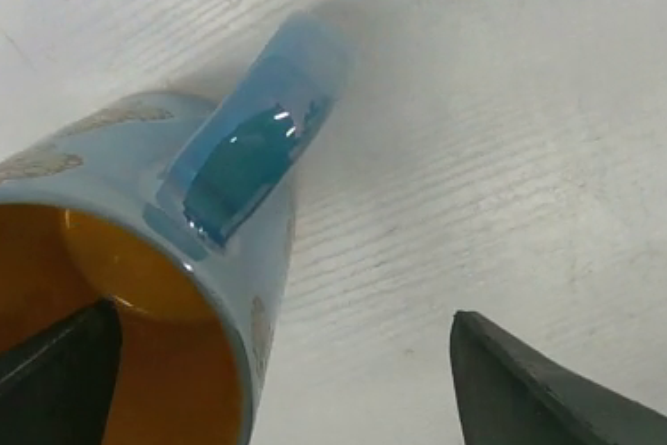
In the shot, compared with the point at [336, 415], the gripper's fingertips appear higher.
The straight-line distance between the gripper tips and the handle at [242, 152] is 4 centimeters.
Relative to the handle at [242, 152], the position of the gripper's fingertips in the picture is lower.
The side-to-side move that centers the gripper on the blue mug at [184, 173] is 2 centimeters left.
